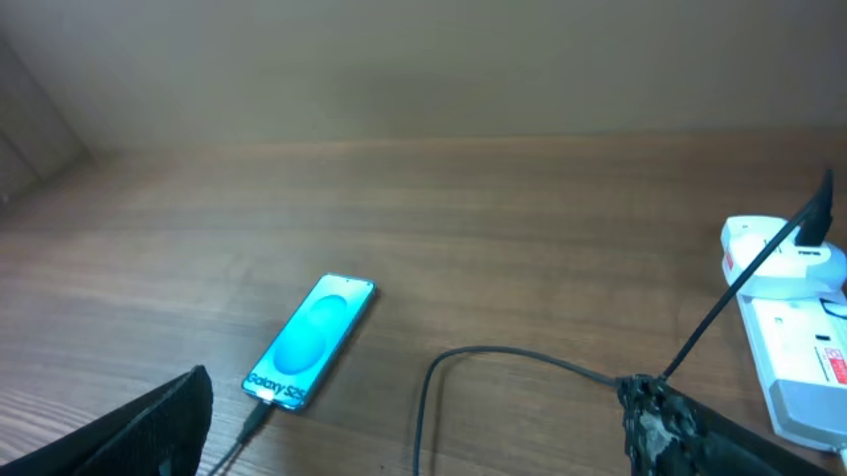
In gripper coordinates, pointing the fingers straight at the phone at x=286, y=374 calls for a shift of 11.8 centimeters left and 19.6 centimeters down.
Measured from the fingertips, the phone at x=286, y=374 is 31.7 centimeters away.
